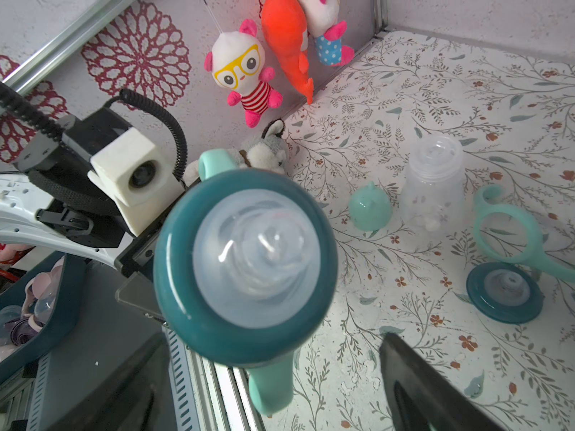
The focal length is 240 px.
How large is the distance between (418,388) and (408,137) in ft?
1.575

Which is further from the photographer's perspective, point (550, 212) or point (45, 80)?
point (45, 80)

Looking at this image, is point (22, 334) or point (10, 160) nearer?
point (10, 160)

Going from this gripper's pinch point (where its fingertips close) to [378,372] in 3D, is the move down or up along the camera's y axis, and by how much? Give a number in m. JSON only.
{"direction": "down", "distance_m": 0.140}

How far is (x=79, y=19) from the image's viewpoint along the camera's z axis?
0.407 metres

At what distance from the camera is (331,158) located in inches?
20.58

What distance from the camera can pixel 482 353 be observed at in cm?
29.4

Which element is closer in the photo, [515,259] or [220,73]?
[515,259]

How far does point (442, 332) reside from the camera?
31.7 centimetres

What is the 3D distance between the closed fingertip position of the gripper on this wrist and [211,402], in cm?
38.0

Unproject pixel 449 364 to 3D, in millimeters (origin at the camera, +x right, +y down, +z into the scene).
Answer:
(191, 164, 300)

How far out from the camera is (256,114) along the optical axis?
1.991 feet

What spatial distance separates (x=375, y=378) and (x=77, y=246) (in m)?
0.436

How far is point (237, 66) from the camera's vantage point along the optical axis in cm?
49.8

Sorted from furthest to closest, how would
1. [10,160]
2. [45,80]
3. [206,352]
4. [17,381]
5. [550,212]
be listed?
[17,381] → [10,160] → [45,80] → [550,212] → [206,352]

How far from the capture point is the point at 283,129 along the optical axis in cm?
50.7

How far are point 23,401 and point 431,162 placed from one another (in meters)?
0.933

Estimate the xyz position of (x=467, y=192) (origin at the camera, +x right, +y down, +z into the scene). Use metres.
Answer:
(0.275, -0.034, 0.387)

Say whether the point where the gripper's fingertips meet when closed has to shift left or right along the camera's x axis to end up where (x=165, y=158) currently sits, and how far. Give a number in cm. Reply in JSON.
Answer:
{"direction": "left", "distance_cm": 7.1}

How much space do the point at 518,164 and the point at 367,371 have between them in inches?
14.13

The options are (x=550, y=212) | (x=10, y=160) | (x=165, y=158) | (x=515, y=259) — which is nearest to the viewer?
(x=165, y=158)

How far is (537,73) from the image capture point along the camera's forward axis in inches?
17.12

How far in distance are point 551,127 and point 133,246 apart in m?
0.574

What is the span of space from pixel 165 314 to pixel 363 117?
0.565 m

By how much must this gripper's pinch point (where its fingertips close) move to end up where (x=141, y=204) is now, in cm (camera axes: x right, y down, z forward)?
(-9.3, -5.6, 5.8)

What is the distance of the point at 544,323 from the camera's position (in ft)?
0.945

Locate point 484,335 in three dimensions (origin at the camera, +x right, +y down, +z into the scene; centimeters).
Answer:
(23.3, 13.3, 30.1)
